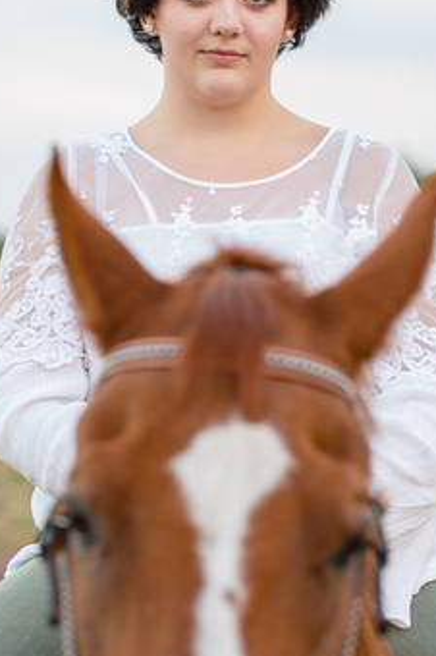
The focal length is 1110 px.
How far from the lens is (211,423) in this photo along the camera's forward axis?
154cm

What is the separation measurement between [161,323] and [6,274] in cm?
124

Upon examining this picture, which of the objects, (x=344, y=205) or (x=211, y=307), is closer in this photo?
(x=211, y=307)

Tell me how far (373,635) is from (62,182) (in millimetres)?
1163

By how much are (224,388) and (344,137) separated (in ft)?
5.36

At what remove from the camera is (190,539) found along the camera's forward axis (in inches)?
58.4

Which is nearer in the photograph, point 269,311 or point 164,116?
point 269,311

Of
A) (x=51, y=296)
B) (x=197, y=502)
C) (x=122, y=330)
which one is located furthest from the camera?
(x=51, y=296)

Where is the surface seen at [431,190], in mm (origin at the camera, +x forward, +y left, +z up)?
(1867, -364, 235)

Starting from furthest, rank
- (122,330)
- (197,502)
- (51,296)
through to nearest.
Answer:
(51,296), (122,330), (197,502)

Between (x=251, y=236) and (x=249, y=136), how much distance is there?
0.40 meters

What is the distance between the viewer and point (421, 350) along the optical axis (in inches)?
102

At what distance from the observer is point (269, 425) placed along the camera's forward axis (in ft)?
5.09

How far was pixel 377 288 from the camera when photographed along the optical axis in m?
1.77

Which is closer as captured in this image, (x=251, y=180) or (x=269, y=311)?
(x=269, y=311)

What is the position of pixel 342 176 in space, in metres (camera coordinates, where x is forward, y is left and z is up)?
(2.93, -0.33, 0.41)

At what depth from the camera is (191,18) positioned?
2974mm

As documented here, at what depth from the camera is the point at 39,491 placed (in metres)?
2.83

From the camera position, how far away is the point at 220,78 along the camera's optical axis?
2.96 m

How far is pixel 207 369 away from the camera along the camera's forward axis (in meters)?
1.55

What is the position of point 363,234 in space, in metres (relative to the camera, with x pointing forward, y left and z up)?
(2.80, -0.37, 0.24)

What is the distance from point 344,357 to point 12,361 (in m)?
1.15

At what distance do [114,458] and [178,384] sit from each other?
0.44ft
